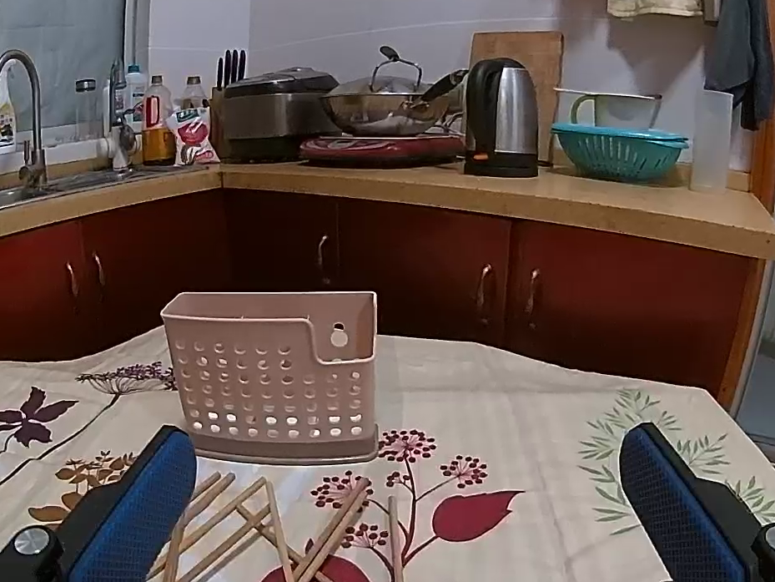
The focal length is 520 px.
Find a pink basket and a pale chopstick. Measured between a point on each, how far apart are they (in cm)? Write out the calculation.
Pink basket: at (276, 379), depth ≈ 42.3 cm
Pale chopstick: at (281, 544), depth ≈ 34.8 cm
Offset in the image plane ≈ 11.9 cm
Depth offset = 42.3 − 34.8 = 7.5 cm
Total distance = √(offset in the image plane² + depth offset²) = √(11.9² + 7.5²) = 14.1 cm
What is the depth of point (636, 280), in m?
0.71
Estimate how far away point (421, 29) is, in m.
1.39
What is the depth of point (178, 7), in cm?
146.8
